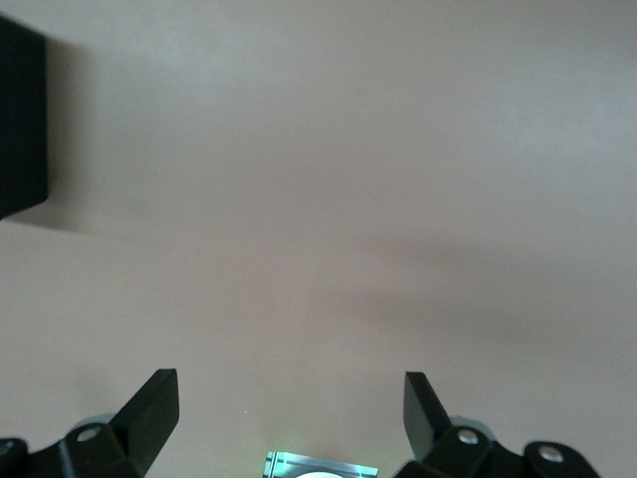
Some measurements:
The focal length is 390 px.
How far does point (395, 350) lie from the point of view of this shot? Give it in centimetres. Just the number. 59.2
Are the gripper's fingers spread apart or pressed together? Spread apart
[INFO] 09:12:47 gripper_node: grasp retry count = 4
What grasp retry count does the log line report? The log line reports a grasp retry count of 4.
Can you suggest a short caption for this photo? Gripper over a pale, mostly bare surface
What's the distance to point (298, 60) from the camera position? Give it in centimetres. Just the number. 48.2
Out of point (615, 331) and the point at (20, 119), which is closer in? point at (20, 119)
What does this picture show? Two black gripper fingers reach in from the bottom of the view over a plain pale surface, with a shiny teal-edged object between them and a dark block-like shape at the upper left.
